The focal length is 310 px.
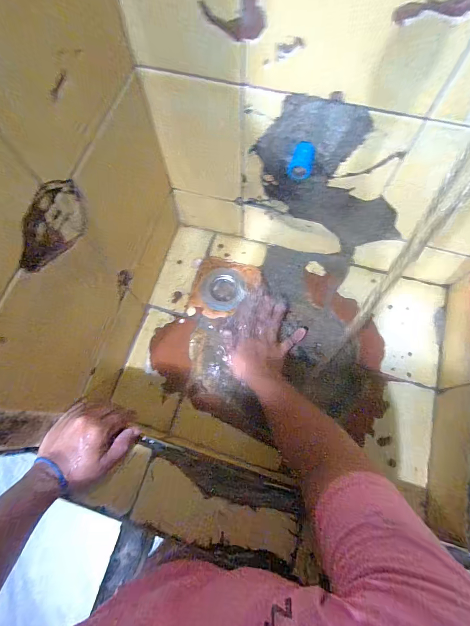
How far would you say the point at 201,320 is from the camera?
573 millimetres

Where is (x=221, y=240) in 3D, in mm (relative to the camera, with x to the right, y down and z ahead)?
(-28, -145, 624)

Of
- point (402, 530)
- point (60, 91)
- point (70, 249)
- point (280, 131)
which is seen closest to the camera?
point (402, 530)

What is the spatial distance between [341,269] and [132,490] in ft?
1.583

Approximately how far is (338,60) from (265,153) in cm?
13.6

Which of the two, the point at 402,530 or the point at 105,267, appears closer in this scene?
the point at 402,530

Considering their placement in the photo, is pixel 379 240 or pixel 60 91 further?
pixel 379 240

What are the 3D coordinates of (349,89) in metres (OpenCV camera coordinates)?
(0.116, -0.226, 0.317)

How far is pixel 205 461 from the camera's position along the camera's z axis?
407 mm

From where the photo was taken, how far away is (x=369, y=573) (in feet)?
0.646

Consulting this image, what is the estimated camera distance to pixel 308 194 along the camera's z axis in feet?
1.544

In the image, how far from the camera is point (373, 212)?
46.8cm

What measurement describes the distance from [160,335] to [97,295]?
0.171 meters

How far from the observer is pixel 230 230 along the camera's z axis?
2.004 ft

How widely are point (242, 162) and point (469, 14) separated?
10.51 inches

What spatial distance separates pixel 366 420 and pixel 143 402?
14.21 inches

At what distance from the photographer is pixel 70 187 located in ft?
1.022

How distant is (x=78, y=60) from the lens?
0.922 feet

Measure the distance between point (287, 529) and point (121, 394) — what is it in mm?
312

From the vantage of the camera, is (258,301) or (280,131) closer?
(280,131)

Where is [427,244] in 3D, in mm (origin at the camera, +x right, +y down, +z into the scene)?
(302, -107, 492)

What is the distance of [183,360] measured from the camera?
1.793 ft

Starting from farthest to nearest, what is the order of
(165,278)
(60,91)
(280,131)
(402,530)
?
1. (165,278)
2. (280,131)
3. (60,91)
4. (402,530)
